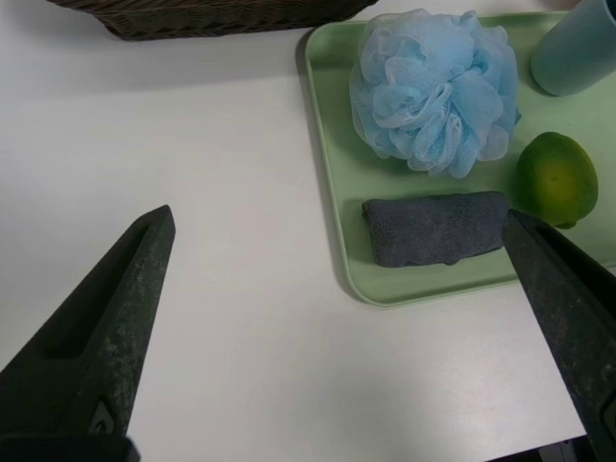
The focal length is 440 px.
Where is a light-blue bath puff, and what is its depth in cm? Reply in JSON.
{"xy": [433, 90], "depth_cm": 31.5}
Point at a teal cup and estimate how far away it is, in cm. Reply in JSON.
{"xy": [603, 42], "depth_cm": 36.4}
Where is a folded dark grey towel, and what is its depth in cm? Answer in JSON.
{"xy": [437, 228], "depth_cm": 34.8}
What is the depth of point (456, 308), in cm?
39.2
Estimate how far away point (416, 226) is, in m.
0.347
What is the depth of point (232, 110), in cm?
39.8
